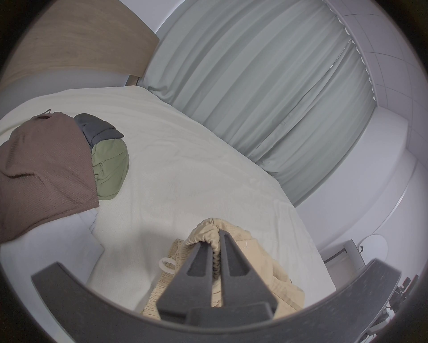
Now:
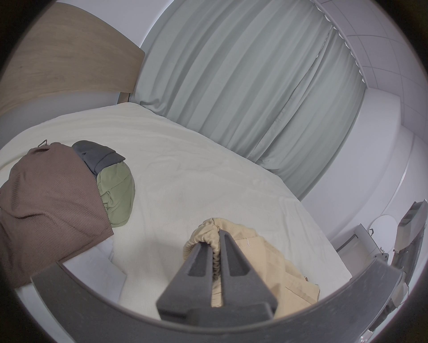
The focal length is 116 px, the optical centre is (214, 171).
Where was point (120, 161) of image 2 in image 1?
[118, 138]
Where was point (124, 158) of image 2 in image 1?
[122, 135]
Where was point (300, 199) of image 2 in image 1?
[295, 205]
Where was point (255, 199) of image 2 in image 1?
[250, 197]
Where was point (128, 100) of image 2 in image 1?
[137, 83]
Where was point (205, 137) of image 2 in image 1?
[209, 130]
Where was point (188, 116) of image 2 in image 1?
[194, 107]
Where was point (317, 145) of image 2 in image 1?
[320, 154]
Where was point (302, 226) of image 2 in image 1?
[293, 231]
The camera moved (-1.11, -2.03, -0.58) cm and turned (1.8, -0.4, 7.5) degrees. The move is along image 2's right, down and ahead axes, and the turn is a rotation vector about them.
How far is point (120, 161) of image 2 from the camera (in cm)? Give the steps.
Match in image 1: (118, 138)
Lens distortion: too large to triangulate
Depth by eye ~ 24.7 cm
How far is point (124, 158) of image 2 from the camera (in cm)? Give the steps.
Match in image 1: (122, 135)
Lens distortion: too large to triangulate
Depth by eye ~ 26.9 cm
